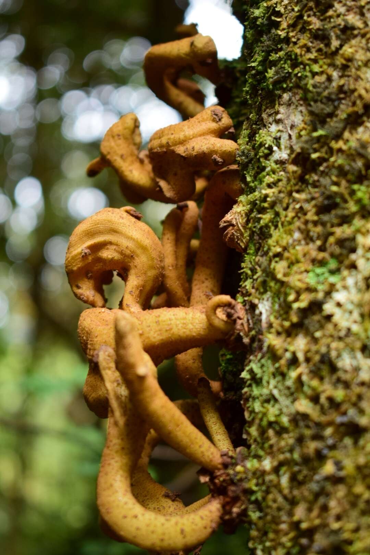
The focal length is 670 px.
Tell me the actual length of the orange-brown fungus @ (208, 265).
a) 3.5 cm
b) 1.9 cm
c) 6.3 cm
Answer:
c)
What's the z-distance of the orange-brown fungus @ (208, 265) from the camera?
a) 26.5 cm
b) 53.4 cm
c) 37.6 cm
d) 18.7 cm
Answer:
d)
